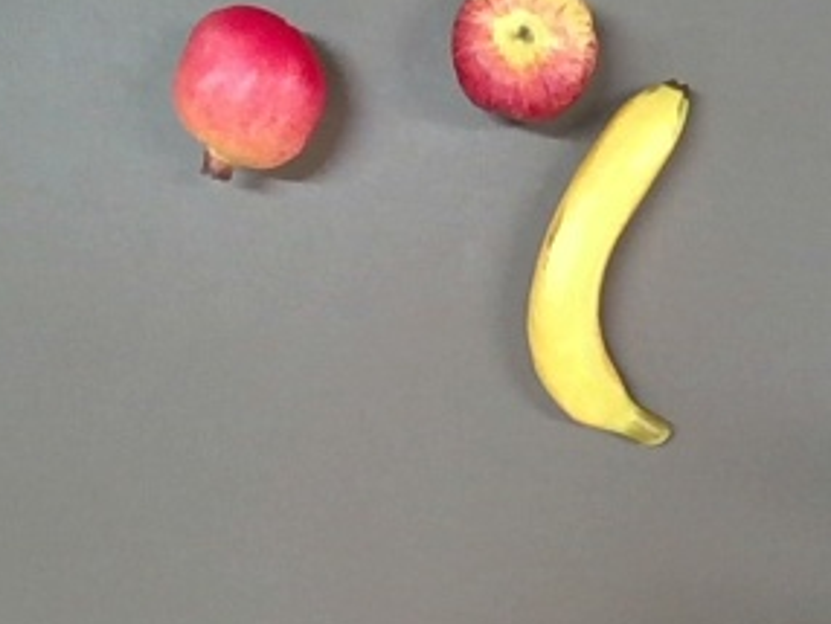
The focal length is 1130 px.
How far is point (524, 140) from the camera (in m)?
0.62
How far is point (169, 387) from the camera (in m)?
0.66
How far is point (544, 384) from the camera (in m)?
0.61
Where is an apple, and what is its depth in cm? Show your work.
Pixel: (251, 88)
Opposite edges: (249, 7), (249, 169)
Size in the image = 169 - 7 = 162 px
Actual size ≈ 7.9 cm
Depth = focal length · actual size / size in the image = 1130 · 7.9 / 162 = 55.1 cm
